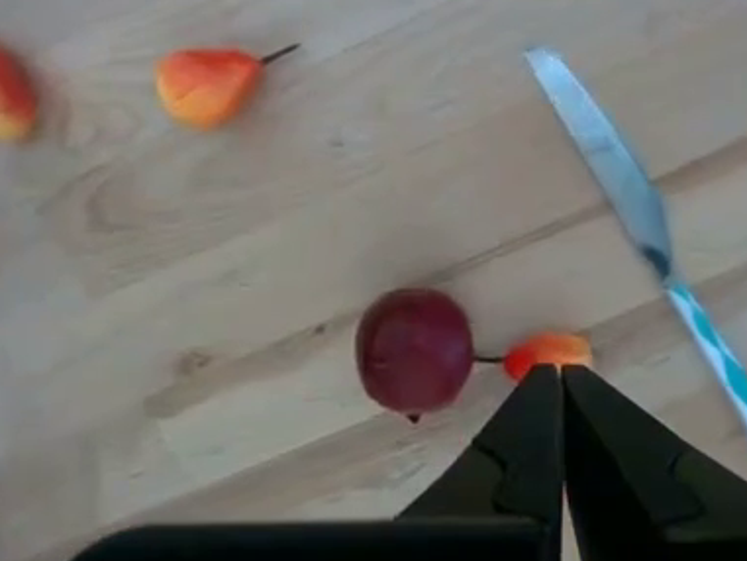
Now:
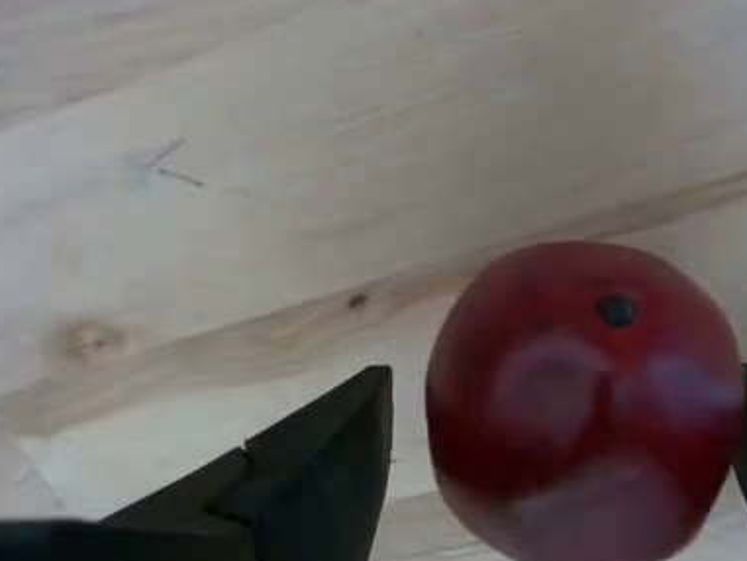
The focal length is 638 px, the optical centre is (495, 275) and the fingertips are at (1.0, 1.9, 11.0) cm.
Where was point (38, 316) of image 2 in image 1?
[170, 353]
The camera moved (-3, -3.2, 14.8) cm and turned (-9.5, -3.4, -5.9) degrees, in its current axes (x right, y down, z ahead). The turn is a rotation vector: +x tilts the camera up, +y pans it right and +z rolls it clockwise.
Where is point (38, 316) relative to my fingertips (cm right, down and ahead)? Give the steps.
Match in image 1: (170, 353)
Lens distortion: small
Without the rotation = (170, 353) rotated by (9.5, 3.4, 5.9) degrees = (216, 215)
Parallax in x = 216 - 38 = 178 px
Pixels from centre = 216 - 495 = -279 px
Depth = (focal length * move right - pixels from centre * move ahead) / parallax = (638 * (-3) - (-279) * 14.8) / 178 = (-1914 - (-4129.2)) / 178 = 2215.2 / 178 = 12.4 cm
Right of the camera = (x - centre x) * depth / focal length = (38 - 495) * 12.4 / 638 = -8.9 cm
Down from the camera = (y - centre y) * depth / focal length = (316 - 275) * 12.4 / 638 = 0.8 cm
From the fingertips = (right, down, depth) - fingertips = (-8.9, 0.8, 12.4) - (1.0, 1.9, 11.0) = (-9.9, -1.1, 1.4) cm
If I closed now, would that point be between the fingertips? no
